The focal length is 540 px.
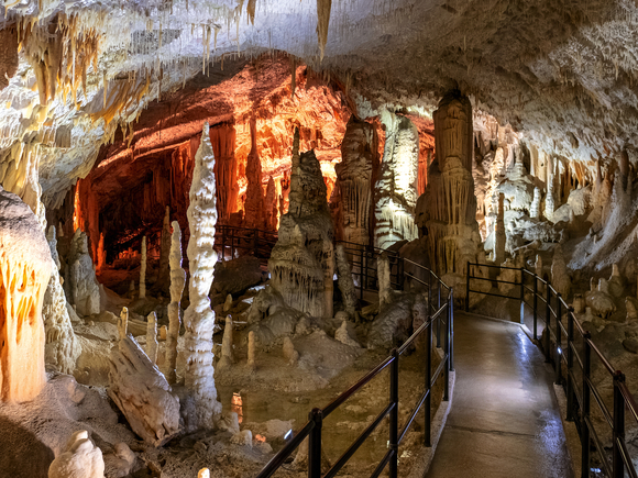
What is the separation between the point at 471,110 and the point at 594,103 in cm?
301

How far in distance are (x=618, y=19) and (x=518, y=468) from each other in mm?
7578

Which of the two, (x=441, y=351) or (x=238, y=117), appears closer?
(x=441, y=351)

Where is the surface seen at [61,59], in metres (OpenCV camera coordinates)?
(-3.56, -2.47, 7.29)

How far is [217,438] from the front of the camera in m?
5.80

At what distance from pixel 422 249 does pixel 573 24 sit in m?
6.49

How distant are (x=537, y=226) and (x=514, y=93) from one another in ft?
14.2

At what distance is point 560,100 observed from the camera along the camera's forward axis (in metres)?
12.1

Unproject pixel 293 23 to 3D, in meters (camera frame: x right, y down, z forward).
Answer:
(-0.45, -3.70, 9.27)

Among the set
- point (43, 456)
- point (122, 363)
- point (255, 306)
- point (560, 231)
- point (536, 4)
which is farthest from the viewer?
point (560, 231)

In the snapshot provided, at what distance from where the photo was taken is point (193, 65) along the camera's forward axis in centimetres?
1070

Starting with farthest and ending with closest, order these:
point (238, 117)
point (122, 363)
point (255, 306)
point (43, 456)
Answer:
point (238, 117) → point (255, 306) → point (122, 363) → point (43, 456)

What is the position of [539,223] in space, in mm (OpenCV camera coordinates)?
(6139, -432, 15472)

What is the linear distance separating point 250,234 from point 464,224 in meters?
8.50

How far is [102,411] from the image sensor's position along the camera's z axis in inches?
212

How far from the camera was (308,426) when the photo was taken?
6.69 feet

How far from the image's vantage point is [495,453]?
13.7 ft

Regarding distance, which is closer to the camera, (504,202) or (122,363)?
(122,363)

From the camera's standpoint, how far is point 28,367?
4569 mm

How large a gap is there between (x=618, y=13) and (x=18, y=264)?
8.95 m

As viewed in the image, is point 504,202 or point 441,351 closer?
point 441,351

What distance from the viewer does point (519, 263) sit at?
40.8 ft

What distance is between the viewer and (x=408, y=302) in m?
10.9
